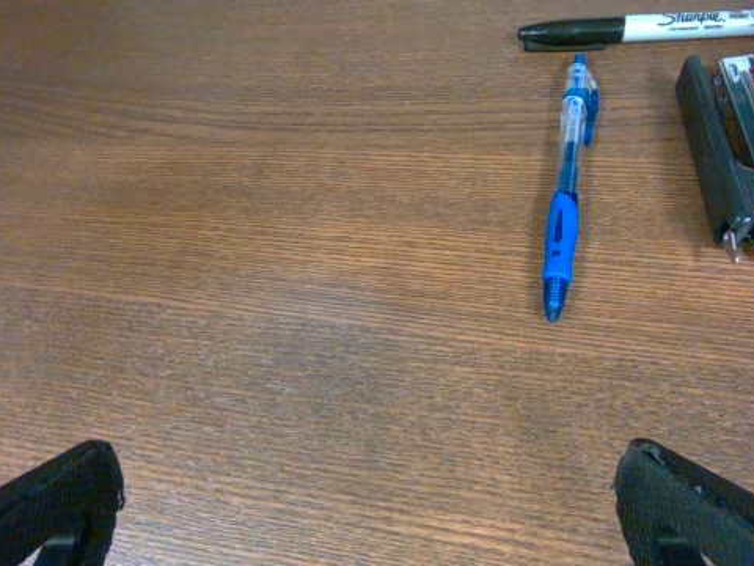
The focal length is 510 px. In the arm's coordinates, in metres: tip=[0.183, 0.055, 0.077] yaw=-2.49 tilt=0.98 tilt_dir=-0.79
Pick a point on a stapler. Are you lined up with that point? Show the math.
Stapler: pixel (742, 99)
Spot straight below the gripper: (423, 513)
Gap right in the image ≈ 0.139 m
Gap up in the image ≈ 0.151 m
Image right, in the arm's axes = (cos(yaw), sin(yaw)) = (cos(-2.49), sin(-2.49)) = (-0.795, -0.606)
Image up, in the arm's axes = (-sin(yaw), cos(yaw)) = (0.606, -0.795)
Move = gap right · image right + gap up · image up = 0.139 · (-0.795, -0.606) + 0.151 · (0.606, -0.795) = (-0.019, -0.204) m
New position = tip + move = (0.183, 0.055) + (-0.019, -0.204) = (0.164, -0.149) m
Length of the move = √((-0.019)² + (-0.204)²) = 0.205 m
Lined up (within 0.02 m)? 0.205 ≥ 0.02, so no
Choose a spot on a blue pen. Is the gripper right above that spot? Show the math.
Blue pen: pixel (581, 101)
Spot straight below the gripper: (423, 513)
Gap right in the image ≈ 0.080 m
Gap up in the image ≈ 0.171 m
Image right, in the arm's axes = (cos(yaw), sin(yaw)) = (cos(-2.49), sin(-2.49)) = (-0.795, -0.606)
Image up, in the arm's axes = (-sin(yaw), cos(yaw)) = (0.606, -0.795)
Move = gap right · image right + gap up · image up = 0.080 · (-0.795, -0.606) + 0.171 · (0.606, -0.795) = (0.040, -0.184) m
New position = tip + move = (0.183, 0.055) + (0.040, -0.184) = (0.223, -0.129) m
Length of the move = √(0.040² + (-0.184)²) = 0.188 m
Lined up (within 0.02 m)? 0.188 ≥ 0.02, so no
